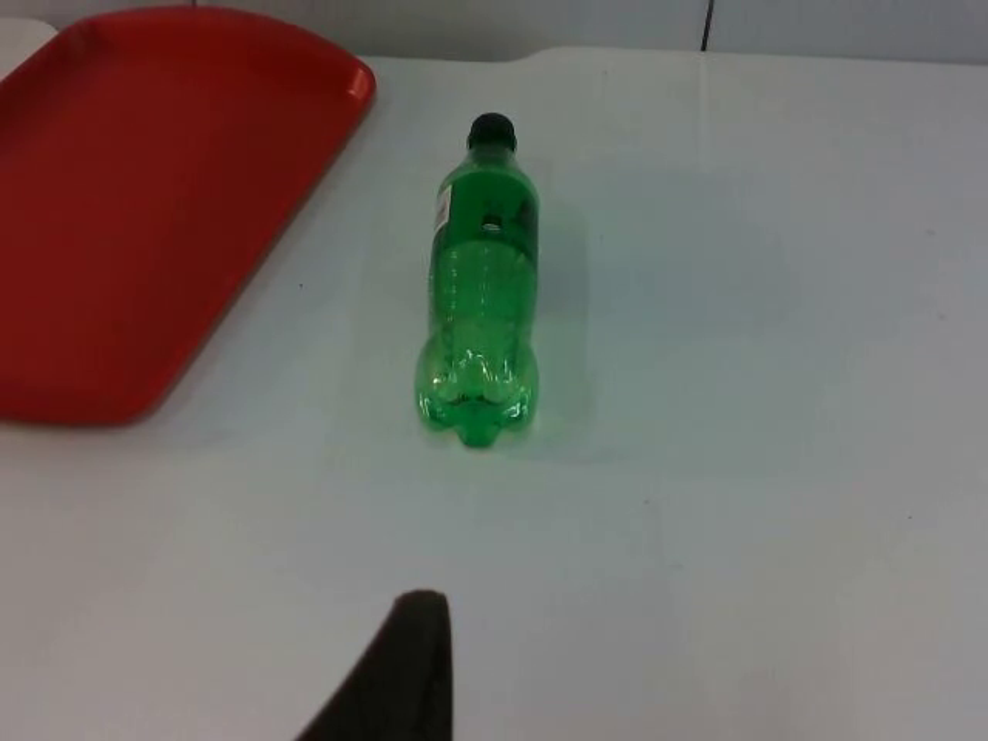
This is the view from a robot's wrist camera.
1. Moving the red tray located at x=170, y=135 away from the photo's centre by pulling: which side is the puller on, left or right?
Left
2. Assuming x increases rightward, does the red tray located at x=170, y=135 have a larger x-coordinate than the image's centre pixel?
No
